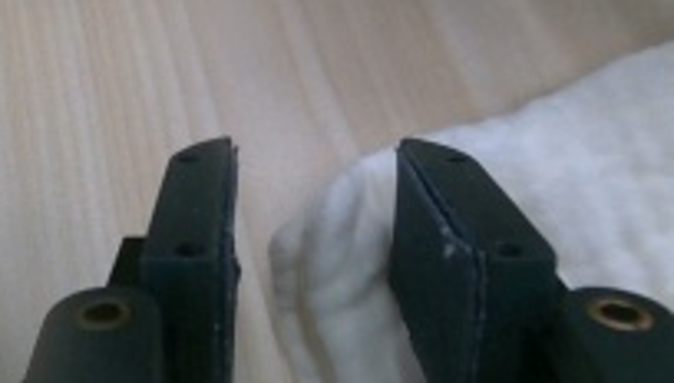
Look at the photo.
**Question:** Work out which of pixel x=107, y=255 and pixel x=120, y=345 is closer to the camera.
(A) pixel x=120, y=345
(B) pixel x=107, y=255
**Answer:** A

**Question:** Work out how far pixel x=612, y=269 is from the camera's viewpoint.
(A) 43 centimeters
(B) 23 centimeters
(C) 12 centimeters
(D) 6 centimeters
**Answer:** C

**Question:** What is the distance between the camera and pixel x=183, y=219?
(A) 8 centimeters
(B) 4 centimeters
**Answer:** A

